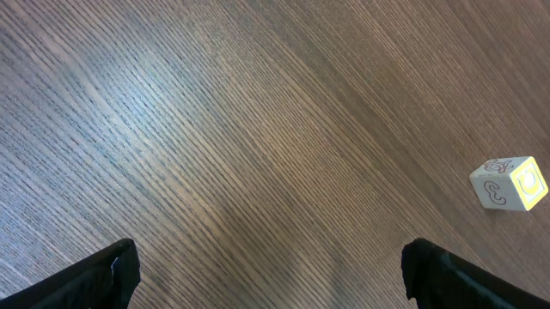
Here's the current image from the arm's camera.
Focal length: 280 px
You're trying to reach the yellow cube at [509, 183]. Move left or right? right
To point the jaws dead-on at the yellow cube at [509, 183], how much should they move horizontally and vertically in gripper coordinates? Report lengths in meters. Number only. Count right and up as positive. 0.165, -0.031
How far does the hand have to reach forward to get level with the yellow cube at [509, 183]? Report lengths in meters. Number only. 0.096
